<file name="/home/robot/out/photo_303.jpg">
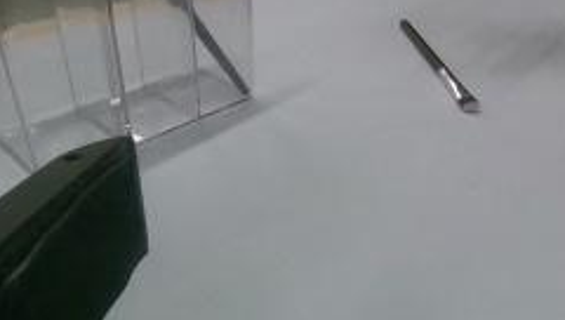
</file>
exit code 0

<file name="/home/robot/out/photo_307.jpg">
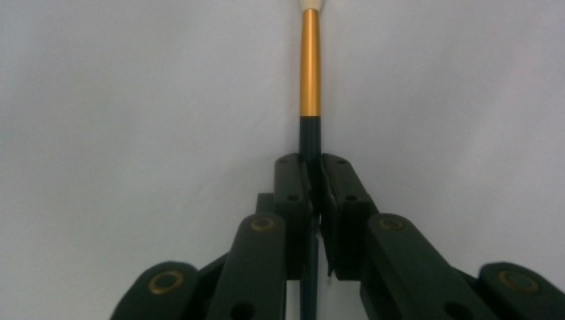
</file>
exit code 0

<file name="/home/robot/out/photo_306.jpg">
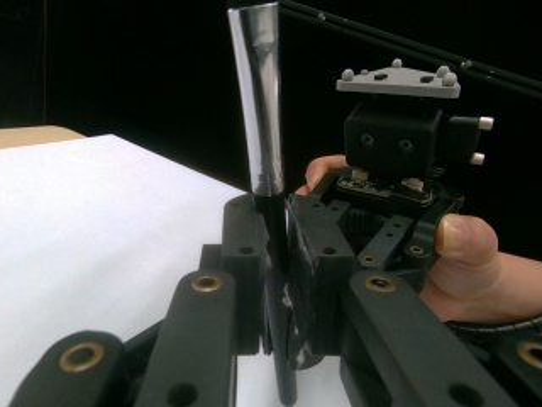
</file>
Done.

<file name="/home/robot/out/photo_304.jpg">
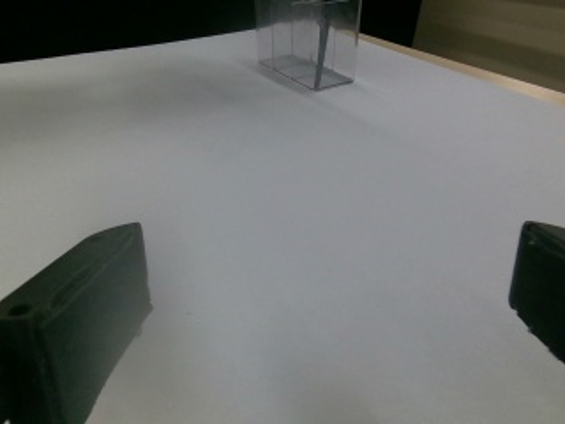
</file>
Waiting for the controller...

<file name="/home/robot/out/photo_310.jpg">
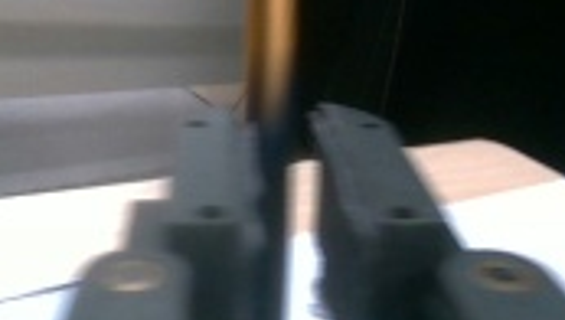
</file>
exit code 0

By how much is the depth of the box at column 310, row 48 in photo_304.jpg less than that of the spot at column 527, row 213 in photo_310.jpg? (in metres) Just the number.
0.098
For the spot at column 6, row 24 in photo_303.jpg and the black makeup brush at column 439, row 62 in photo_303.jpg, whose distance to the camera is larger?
black makeup brush at column 439, row 62 in photo_303.jpg
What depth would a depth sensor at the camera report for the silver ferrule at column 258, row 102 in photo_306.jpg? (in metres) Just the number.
0.079
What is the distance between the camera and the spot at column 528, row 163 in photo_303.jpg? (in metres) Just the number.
0.258
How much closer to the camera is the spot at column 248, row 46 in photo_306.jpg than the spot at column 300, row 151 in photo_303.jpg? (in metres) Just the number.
0.196
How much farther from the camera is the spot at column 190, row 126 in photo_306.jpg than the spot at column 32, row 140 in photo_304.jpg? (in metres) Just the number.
0.936
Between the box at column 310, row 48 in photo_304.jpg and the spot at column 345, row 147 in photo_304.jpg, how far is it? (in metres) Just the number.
0.137
